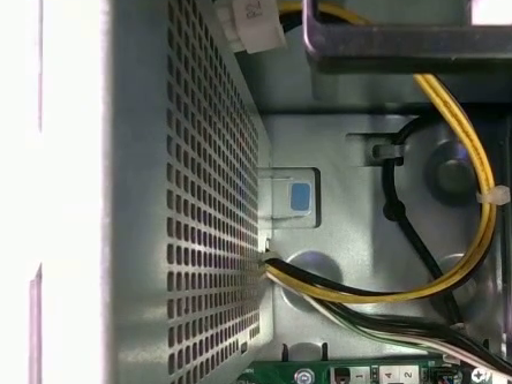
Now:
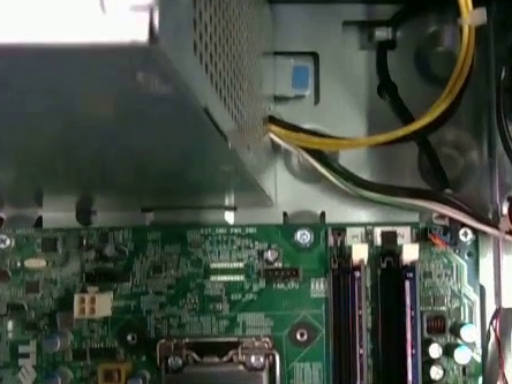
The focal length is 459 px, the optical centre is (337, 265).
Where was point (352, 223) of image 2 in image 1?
[356, 359]
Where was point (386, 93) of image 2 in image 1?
[394, 215]
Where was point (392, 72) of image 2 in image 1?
[399, 190]
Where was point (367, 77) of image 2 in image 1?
[372, 193]
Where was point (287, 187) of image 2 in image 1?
[286, 315]
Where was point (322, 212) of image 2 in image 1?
[324, 344]
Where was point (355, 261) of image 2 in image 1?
out of view
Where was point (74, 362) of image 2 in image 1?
out of view
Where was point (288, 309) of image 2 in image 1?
out of view
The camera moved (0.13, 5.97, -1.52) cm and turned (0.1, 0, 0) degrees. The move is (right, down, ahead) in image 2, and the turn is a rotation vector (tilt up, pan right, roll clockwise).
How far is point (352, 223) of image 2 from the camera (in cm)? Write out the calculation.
Same point in image 1: (356, 359)
Lens distortion: small
With the camera's turn undone = (356, 359) rotated by (-0.1, 0, 0) degrees = (356, 360)
Shift in y = 360 − 223 = 137 px
Pixels from centre = 360 − 265 = 95 px
Depth = (focal length × move down − pixels from centre × move ahead) ÷ shift = (459 × 5.97 − 95 × (-1.52)) ÷ 137 = (2740.23 − (-144.4)) ÷ 137 = 2884.63 ÷ 137 = 21.1 cm
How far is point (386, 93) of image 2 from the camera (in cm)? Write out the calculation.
Same point in image 1: (394, 215)
Lens distortion: small
With the camera's turn undone = (394, 215) rotated by (-0.1, 0, 0) degrees = (394, 216)
Shift in y = 216 − 93 = 123 px
Pixels from centre = 216 − 265 = -49 px
Depth = (focal length × move down − pixels from centre × move ahead) ÷ shift = (459 × 5.97 − (-49) × (-1.52)) ÷ 123 = (2740.23 − 74.48) ÷ 123 = 2665.75 ÷ 123 = 21.7 cm
